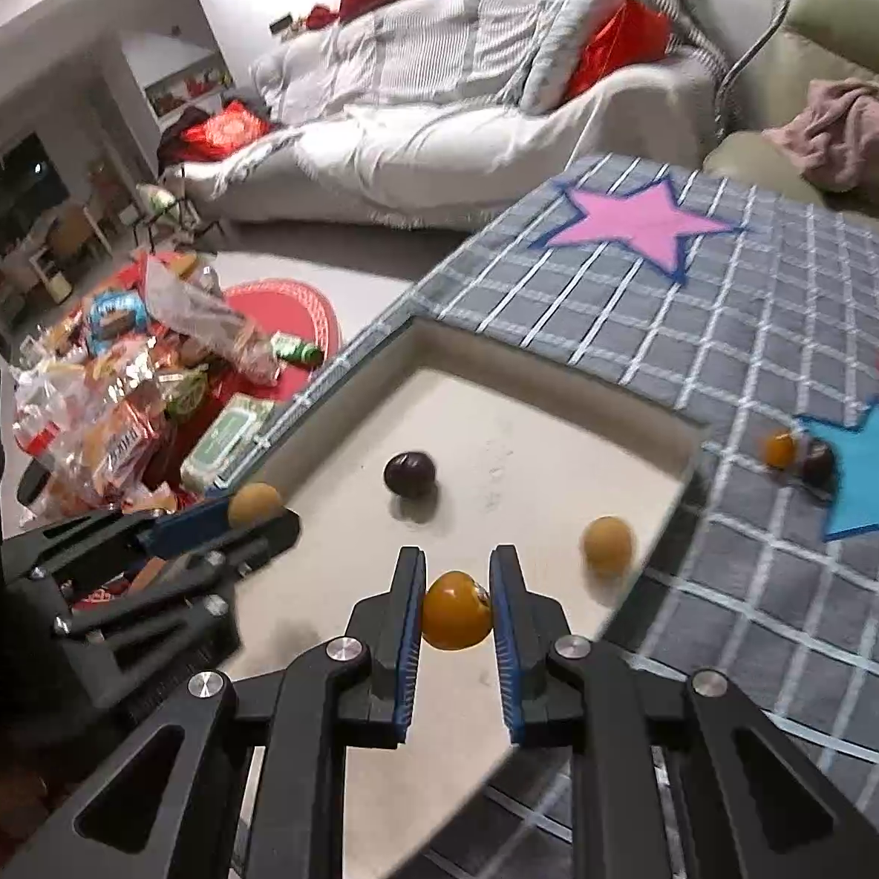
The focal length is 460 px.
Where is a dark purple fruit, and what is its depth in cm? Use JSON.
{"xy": [409, 474], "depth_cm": 24.1}
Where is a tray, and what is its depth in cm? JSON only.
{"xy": [517, 429], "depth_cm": 26.9}
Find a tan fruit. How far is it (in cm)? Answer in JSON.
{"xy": [606, 543], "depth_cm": 19.4}
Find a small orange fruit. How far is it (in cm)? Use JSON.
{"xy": [455, 610], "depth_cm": 10.5}
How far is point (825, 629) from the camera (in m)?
0.156
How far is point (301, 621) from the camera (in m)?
0.226
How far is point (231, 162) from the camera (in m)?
1.707
